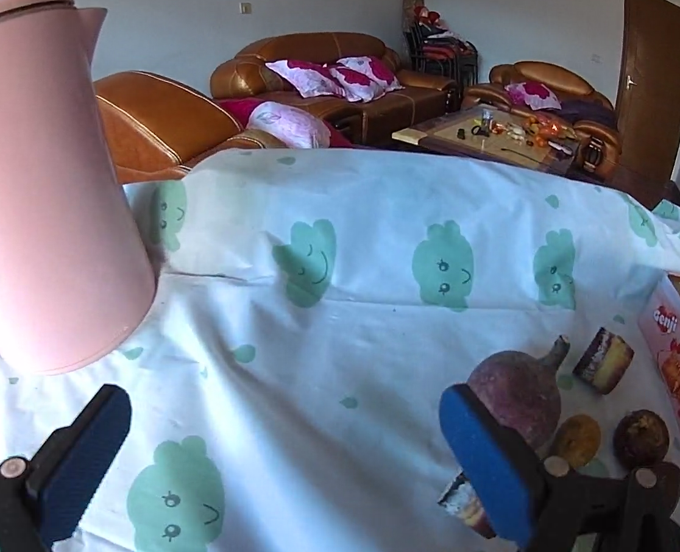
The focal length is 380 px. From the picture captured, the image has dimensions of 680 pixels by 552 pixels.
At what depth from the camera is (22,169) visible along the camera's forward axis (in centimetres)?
12.4

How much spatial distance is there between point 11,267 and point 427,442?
23.2cm

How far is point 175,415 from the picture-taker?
160 millimetres

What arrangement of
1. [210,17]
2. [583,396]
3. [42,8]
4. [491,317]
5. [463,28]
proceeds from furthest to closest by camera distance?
[463,28], [210,17], [491,317], [583,396], [42,8]

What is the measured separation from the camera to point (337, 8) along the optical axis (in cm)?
280.1

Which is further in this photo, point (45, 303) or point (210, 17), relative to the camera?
point (210, 17)

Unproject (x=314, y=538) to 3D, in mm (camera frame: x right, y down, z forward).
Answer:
(-6, 104, 122)

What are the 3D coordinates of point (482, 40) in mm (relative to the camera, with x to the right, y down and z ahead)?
(1720, -2621, 3387)

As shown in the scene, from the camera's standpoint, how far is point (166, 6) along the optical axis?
65.42 inches

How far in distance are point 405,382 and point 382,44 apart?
3.795 m

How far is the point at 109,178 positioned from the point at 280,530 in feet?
0.692

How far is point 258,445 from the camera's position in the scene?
0.153m

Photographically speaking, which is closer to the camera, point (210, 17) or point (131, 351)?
point (131, 351)

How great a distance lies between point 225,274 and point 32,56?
0.187 meters

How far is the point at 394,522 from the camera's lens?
5.12 inches

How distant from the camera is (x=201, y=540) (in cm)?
11.4

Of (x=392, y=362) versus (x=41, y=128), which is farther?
(x=392, y=362)

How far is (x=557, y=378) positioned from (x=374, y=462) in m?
0.126

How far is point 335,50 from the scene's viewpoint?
2629 millimetres

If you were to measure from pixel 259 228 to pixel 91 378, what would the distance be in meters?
0.150

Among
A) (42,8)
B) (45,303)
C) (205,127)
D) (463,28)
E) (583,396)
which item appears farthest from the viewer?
(463,28)

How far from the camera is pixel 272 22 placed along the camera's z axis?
2.354 m

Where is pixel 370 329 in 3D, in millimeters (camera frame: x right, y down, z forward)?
(18, 32, 223)
